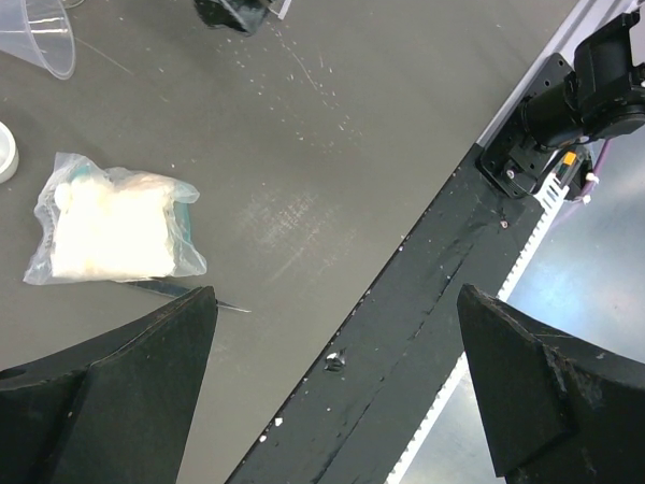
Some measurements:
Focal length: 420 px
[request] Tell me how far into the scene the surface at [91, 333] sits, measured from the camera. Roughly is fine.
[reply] 300 millimetres
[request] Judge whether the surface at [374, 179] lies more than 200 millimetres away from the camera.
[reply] Yes
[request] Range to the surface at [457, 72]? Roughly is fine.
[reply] 445 millimetres
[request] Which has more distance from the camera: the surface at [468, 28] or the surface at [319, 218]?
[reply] The surface at [468, 28]
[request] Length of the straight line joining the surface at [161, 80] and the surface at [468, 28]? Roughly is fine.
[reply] 332 millimetres
